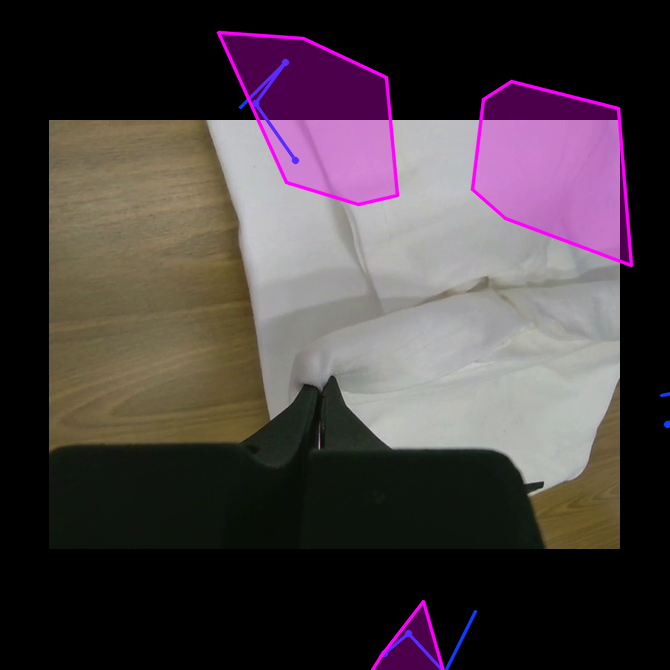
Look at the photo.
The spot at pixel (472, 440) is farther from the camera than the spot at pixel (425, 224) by 6.5cm.
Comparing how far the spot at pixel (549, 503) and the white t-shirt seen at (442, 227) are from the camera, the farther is the spot at pixel (549, 503).
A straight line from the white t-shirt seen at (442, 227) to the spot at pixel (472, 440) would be 14.3cm long.
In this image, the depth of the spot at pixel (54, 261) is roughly 14.6cm.
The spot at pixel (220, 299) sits 17.0cm from the camera.
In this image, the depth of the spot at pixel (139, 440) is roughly 18.9cm.
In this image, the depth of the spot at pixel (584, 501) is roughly 33.7cm.
